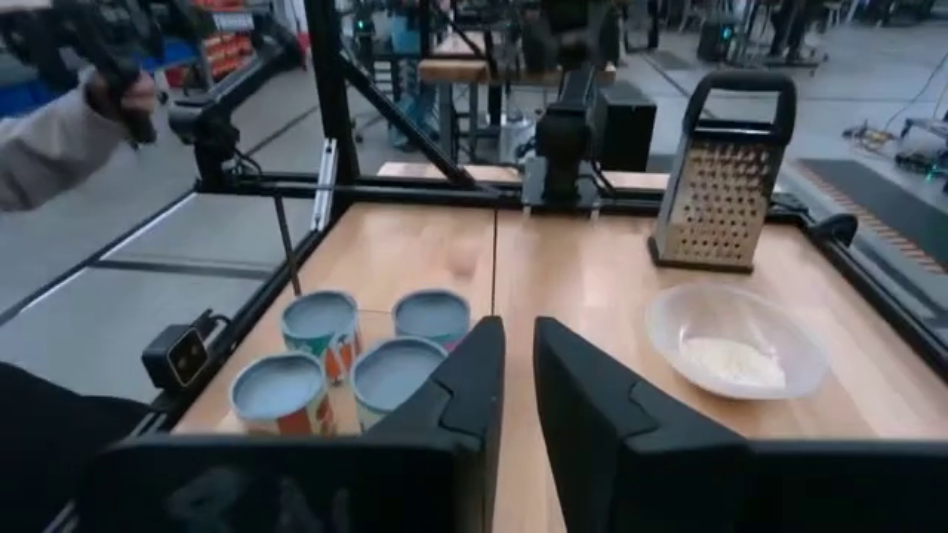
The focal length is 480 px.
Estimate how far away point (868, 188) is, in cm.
290.3
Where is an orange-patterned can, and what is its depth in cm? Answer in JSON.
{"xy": [282, 406], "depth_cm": 31.4}
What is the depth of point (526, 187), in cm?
80.6
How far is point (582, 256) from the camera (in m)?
0.67
